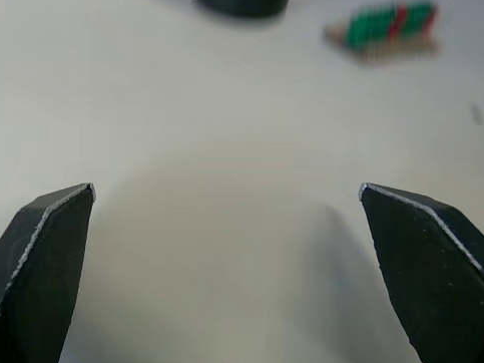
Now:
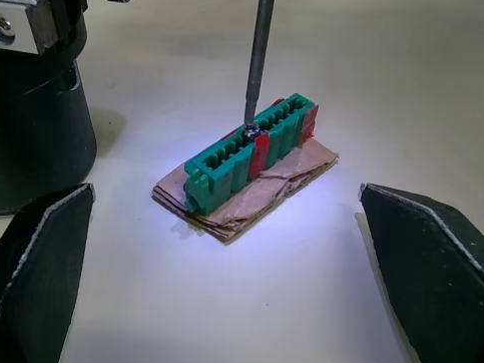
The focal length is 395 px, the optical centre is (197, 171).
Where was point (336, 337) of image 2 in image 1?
[427, 126]
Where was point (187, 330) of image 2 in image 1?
[343, 104]
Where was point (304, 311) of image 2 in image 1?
[410, 114]
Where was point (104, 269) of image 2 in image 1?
[295, 73]
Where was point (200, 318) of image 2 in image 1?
[350, 102]
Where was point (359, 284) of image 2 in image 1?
[445, 112]
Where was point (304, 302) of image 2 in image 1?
[410, 110]
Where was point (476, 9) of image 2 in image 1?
out of view
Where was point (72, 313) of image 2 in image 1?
on the gripper
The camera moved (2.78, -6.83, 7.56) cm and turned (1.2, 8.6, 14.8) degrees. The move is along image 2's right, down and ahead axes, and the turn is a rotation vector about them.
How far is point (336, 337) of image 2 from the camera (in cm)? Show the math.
Same point in image 1: (427, 126)
Lens distortion: small
With the camera's turn undone = (427, 126) rotated by (-1.2, -8.6, -14.8) degrees = (337, 91)
Parallax in y = 91 − 337 = -246 px
Pixels from centre = 91 − 171 = -80 px
Depth = (focal length × move down − pixels from centre × move ahead) ÷ parallax = (395 × (-6.83) − (-80) × 7.56) ÷ (-246) = (-2697.85 − (-604.8)) ÷ (-246) = -2093.05 ÷ (-246) = 8.5 cm
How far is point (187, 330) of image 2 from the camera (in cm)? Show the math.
Same point in image 1: (343, 104)
Lens distortion: small
With the camera's turn undone = (343, 104) rotated by (-1.2, -8.6, -14.8) degrees = (259, 89)
Parallax in y = 89 − 330 = -241 px
Pixels from centre = 89 − 171 = -82 px
Depth = (focal length × move down − pixels from centre × move ahead) ÷ parallax = (395 × (-6.83) − (-82) × 7.56) ÷ (-241) = (-2697.85 − (-619.92)) ÷ (-241) = -2077.93 ÷ (-241) = 8.6 cm
